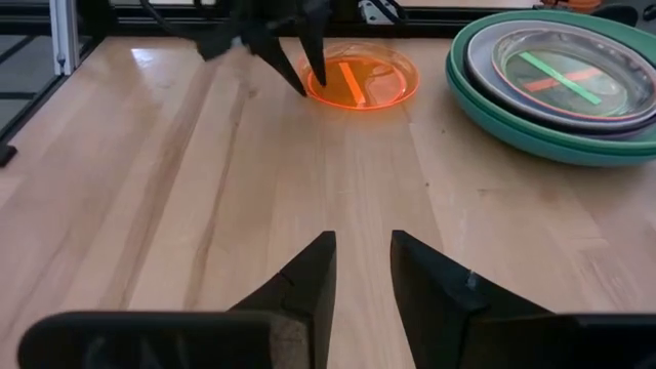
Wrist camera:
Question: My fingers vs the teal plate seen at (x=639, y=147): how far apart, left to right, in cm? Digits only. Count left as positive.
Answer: -24.8

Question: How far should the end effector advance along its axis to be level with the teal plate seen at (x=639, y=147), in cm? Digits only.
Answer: 17.3

